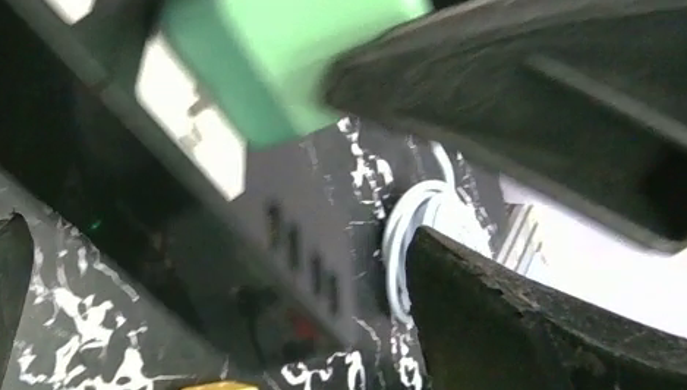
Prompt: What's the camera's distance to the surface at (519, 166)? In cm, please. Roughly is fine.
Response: 14

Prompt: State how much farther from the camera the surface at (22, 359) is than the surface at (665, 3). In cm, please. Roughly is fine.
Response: 14

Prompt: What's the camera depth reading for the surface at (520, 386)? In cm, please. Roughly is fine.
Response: 10

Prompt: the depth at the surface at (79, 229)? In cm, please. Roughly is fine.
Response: 12

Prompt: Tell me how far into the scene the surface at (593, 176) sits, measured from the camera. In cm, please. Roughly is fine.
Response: 14

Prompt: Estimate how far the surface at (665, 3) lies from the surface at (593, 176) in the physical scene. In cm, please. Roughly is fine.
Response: 4

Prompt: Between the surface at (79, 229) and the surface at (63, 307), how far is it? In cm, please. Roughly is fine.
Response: 16

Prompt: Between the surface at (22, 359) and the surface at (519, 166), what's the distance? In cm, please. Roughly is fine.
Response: 22

